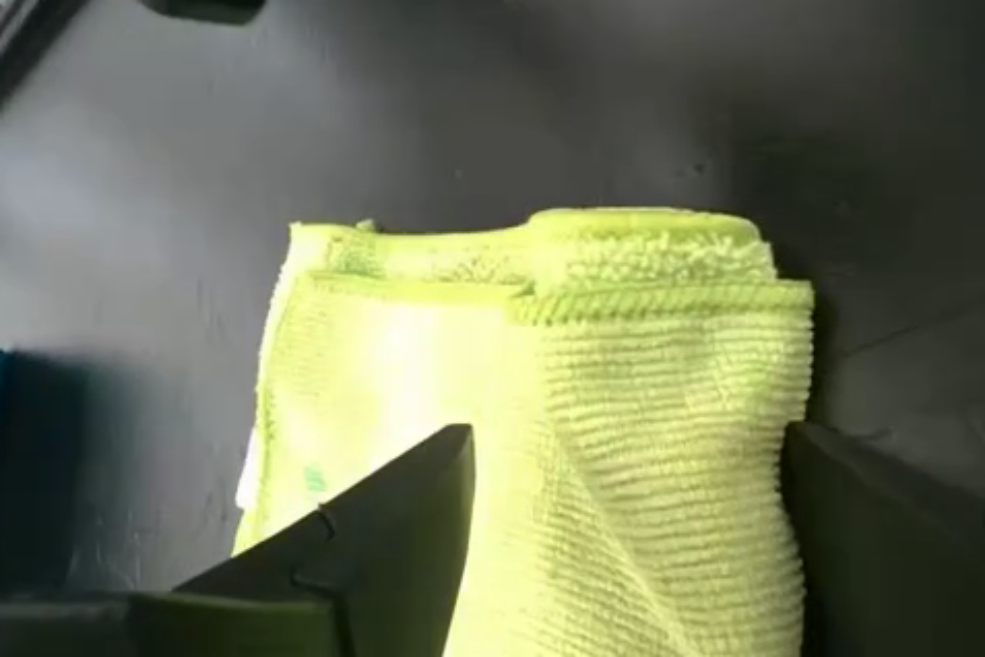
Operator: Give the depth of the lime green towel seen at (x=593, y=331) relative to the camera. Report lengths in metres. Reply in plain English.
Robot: Estimated at 0.100 m.
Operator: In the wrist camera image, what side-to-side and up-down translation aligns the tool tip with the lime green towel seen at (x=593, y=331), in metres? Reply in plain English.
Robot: Jog 0.007 m left and 0.022 m up.
